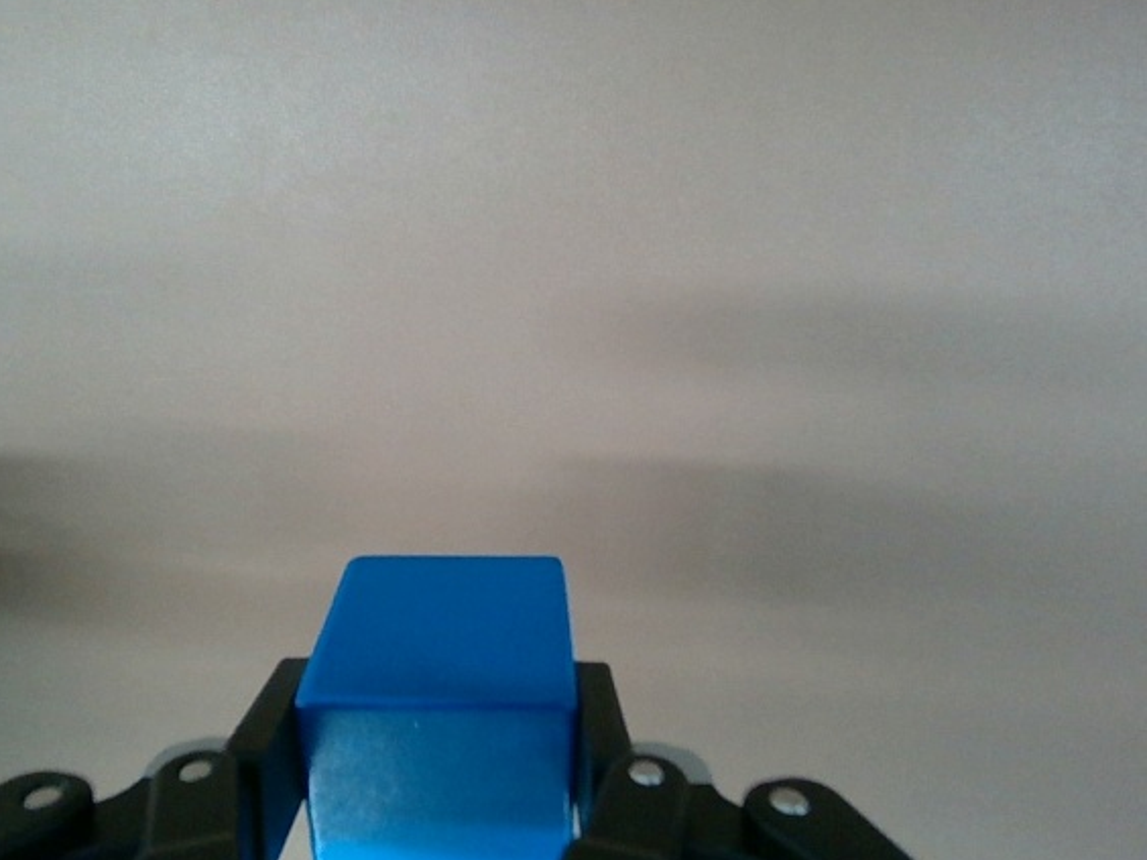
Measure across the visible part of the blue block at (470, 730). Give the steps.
Physical size ≈ 4.6 cm
Edges: (302, 730), (574, 730)
Size in pixels = 574 − 302 = 272 px
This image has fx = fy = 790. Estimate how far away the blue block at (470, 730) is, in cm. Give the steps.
Depth = focal length × physical size ÷ size in pixels = 790 × 4.6 ÷ 272 = 13.4 cm
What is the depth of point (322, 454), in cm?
36.9
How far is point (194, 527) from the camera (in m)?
0.387
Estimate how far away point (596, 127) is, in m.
0.317
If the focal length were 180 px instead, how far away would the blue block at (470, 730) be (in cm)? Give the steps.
Depth = focal length × physical size ÷ size in pixels = 180 × 4.6 ÷ 272 = 3.0 cm
